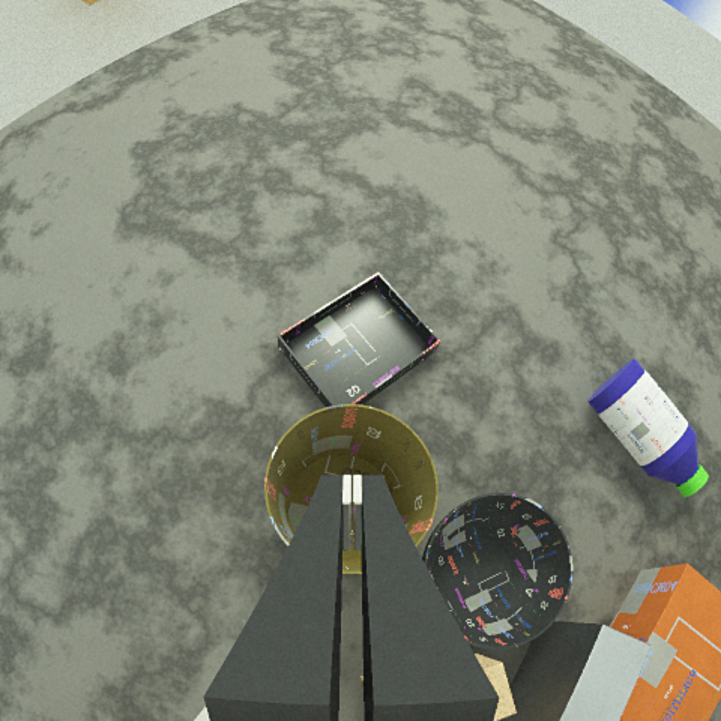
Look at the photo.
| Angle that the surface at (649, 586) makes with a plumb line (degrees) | 0 |
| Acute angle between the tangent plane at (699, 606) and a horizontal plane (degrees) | 0 |
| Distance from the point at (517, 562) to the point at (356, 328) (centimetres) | 24 |
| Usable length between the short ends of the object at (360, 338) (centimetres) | 11 |
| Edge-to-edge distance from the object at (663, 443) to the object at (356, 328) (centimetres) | 14 |
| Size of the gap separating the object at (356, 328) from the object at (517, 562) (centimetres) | 11 |
